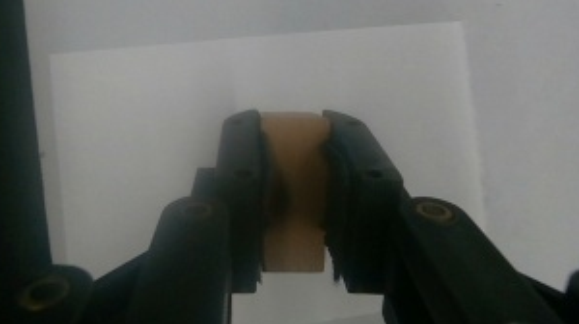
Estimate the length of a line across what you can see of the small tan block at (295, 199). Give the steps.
Real size ≈ 3.9 cm
Opposite edges: (295, 112), (295, 270)
Size in the image = 270 − 112 = 158 px
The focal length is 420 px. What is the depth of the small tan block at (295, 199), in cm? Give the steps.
Distance from the camera = focal length × real size ÷ size in the image = 420 × 3.9 ÷ 158 = 10.4 cm
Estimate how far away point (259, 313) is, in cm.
14.6
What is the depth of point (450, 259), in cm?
6.1
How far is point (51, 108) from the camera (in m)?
0.14
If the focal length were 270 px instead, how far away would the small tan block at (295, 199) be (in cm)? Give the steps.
Distance from the camera = focal length × real size ÷ size in the image = 270 × 3.9 ÷ 158 = 6.7 cm
